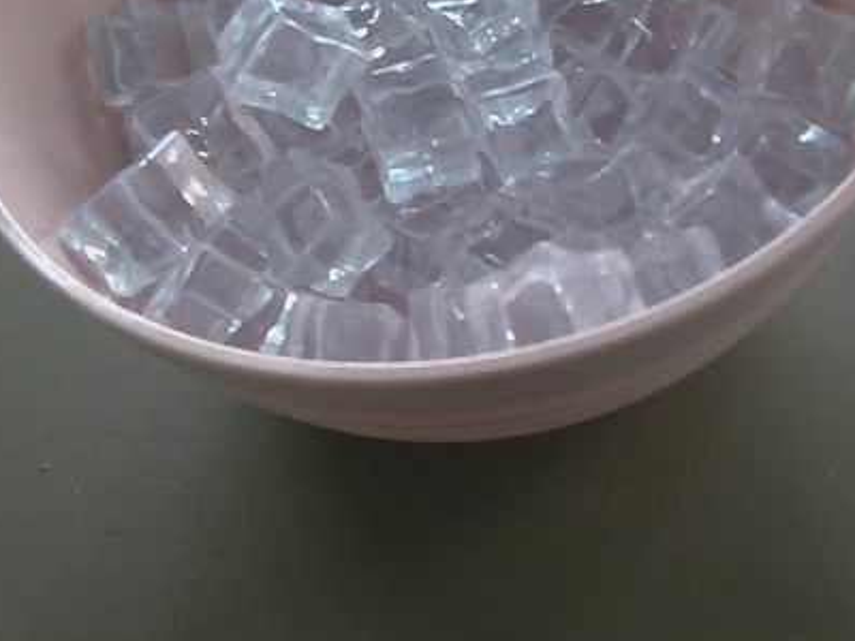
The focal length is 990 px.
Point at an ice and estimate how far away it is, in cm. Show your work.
Pixel: (135, 229)
Endpoints: (111, 179), (180, 255)
Size in pixels = √((180 − 111)² + (255 − 179)²) = 103 px
Actual size ≈ 2.1 cm
Distance from the camera = focal length × actual size / size in pixels = 990 × 2.1 / 103 = 20.2 cm
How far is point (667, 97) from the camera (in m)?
0.231
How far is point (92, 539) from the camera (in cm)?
24.0
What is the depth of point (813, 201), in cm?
20.0
